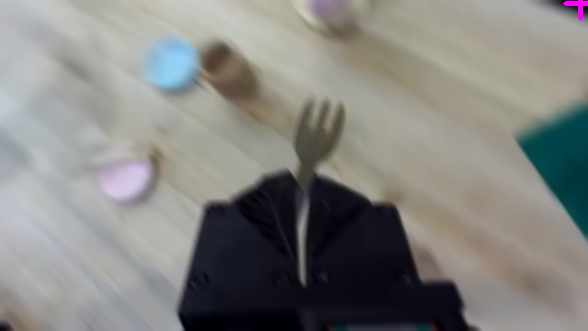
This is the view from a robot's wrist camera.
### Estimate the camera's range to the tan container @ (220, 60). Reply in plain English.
Seen from the camera, the tan container @ (220, 60) lies at a depth of 43.3 cm.

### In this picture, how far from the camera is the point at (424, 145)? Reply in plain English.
Relative to the camera, the point at (424, 145) sits at a depth of 40.9 cm.

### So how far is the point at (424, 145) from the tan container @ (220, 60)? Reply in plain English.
As the crow flies, the point at (424, 145) to the tan container @ (220, 60) is 27.7 cm.

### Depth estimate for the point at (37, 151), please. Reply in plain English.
The z-distance from the camera to the point at (37, 151) is 50.6 cm.

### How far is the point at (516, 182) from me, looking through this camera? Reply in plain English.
The image puts the point at (516, 182) at a depth of 38.1 cm.

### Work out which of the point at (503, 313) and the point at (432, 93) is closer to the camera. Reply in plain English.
Of the two, the point at (503, 313) and the point at (432, 93), the one nearest the camera is the point at (503, 313).

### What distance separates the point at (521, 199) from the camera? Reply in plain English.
The camera's distance to the point at (521, 199) comes out to 37.6 cm.

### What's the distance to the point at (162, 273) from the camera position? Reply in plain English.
The distance between the lens and the point at (162, 273) is 42.5 cm.

